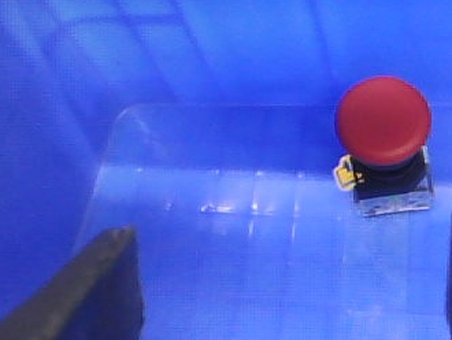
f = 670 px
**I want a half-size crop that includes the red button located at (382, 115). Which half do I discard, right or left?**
left

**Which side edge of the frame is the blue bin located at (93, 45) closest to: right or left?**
left

